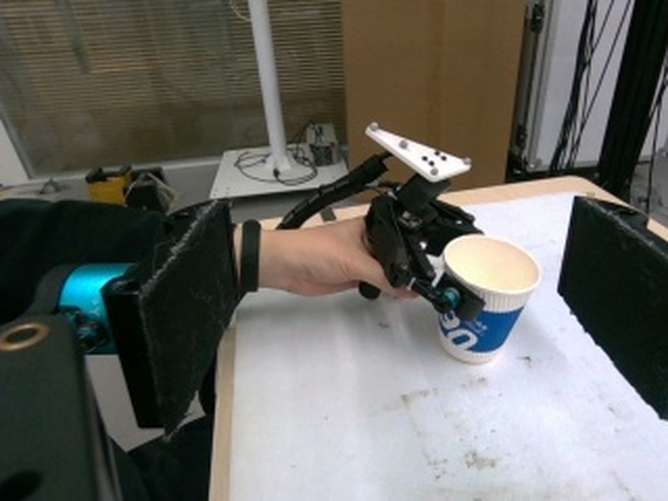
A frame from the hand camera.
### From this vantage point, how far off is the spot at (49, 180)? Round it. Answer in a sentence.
The spot at (49, 180) has a depth from the camera of 8 feet.

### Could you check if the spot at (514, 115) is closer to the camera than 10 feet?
Yes.

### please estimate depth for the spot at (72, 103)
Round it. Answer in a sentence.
Along the camera's viewing axis, the spot at (72, 103) is 8 feet out.

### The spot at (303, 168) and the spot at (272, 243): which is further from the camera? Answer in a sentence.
Of the two, the spot at (303, 168) and the spot at (272, 243), the farther is the spot at (303, 168).

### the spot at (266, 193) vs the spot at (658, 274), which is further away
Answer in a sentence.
Between the spot at (266, 193) and the spot at (658, 274), the more distant from the lens is the spot at (266, 193).

